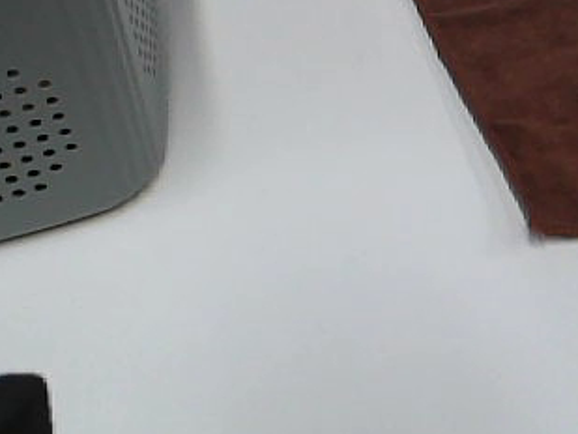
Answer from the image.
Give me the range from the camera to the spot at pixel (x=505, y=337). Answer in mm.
415
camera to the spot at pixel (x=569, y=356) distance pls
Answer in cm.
40.7
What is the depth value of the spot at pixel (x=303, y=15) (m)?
0.573
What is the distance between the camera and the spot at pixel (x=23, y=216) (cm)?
45.9
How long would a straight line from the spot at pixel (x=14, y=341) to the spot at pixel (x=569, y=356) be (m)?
0.255
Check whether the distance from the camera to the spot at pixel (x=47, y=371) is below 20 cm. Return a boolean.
false
